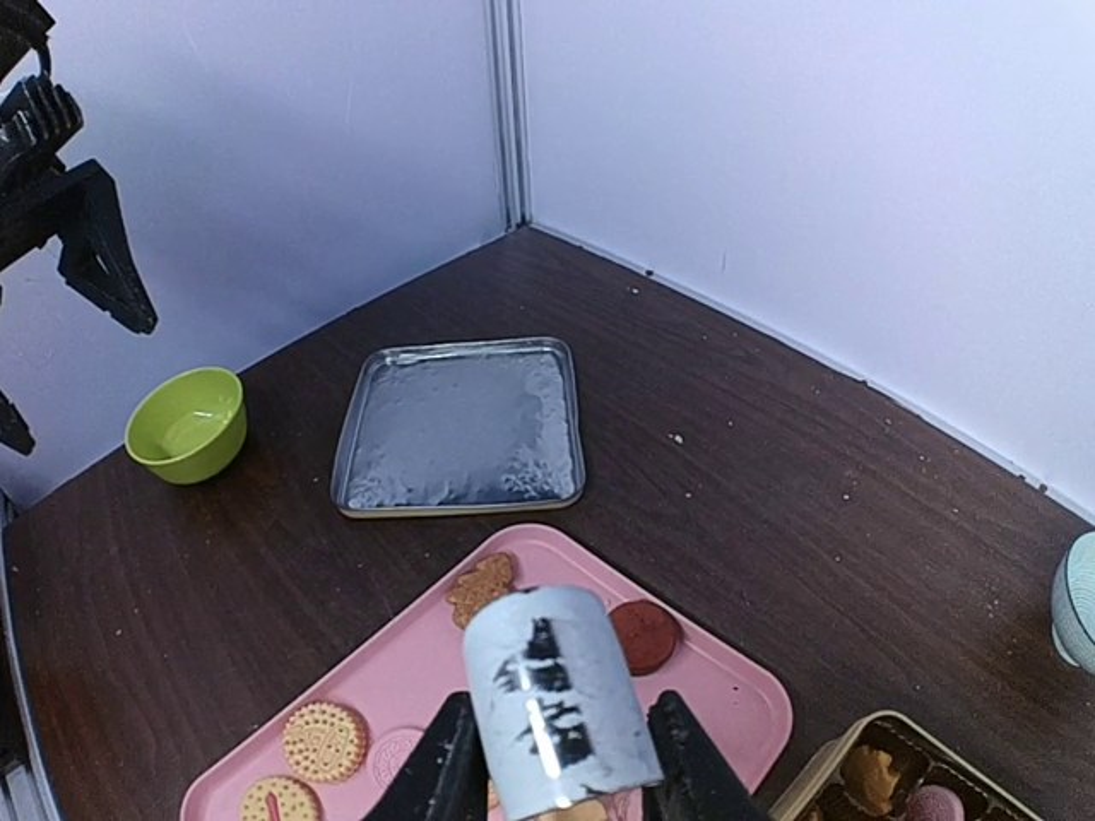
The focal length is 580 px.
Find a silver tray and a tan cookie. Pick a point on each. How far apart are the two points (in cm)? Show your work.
Silver tray: at (462, 426), depth ≈ 45.5 cm
Tan cookie: at (325, 739), depth ≈ 26.7 cm
Gap in the image plane ≈ 17.6 cm
Depth gap = 45.5 − 26.7 = 18.8 cm
Total distance = √(gap in the image plane² + depth gap²) = √(17.6² + 18.8²) = 25.8 cm
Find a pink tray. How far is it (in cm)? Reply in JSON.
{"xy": [739, 702], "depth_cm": 28.8}
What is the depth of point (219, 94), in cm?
42.1
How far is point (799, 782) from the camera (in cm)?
23.7
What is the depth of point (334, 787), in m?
0.253
